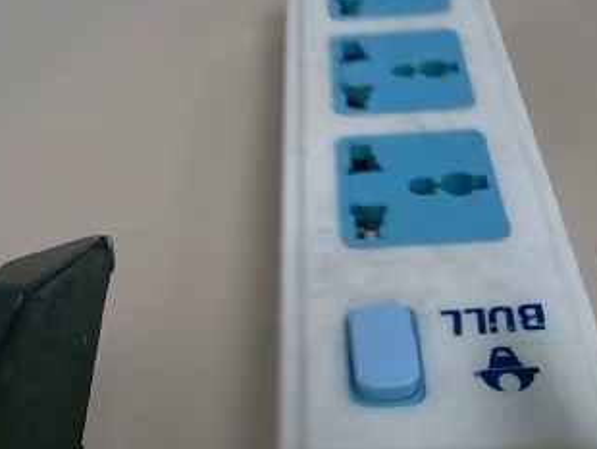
What does the blue switch located at <384, 340> measure across?
Answer: 11 millimetres.
Give me the range from the camera to the blue switch located at <384, 340>.
Answer: 127 millimetres.
